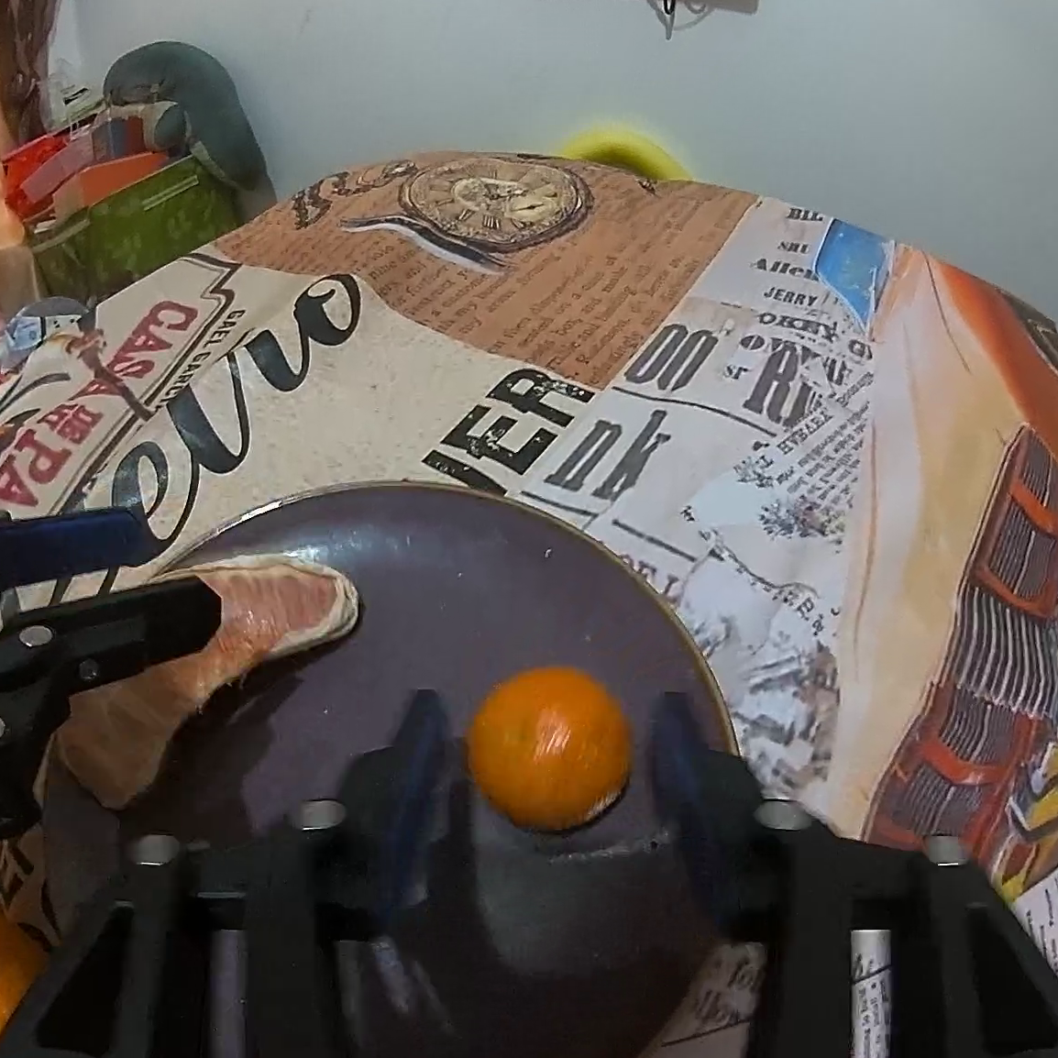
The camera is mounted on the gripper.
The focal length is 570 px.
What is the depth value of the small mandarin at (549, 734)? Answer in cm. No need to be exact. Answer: Looking through the camera, the small mandarin at (549, 734) is about 11 cm away.
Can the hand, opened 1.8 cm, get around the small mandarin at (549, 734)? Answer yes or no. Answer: no
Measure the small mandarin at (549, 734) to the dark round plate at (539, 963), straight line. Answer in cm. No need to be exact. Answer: The estimated distance from the dark round plate at (539, 963) to the small mandarin at (549, 734) is 6 cm.
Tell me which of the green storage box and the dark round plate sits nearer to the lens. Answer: Out of the green storage box and the dark round plate, closest to the camera is the dark round plate.
